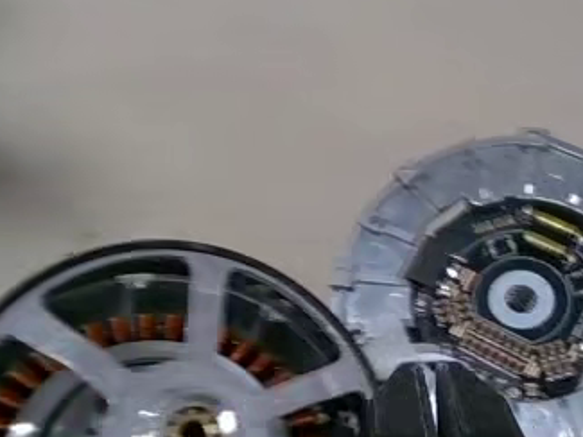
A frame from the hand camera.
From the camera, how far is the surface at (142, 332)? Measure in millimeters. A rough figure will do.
127 millimetres
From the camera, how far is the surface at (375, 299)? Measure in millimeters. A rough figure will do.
150 millimetres
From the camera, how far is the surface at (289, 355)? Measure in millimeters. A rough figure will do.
120 millimetres
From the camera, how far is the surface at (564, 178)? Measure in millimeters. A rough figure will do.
157 millimetres
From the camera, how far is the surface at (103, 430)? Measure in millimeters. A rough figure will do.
119 millimetres
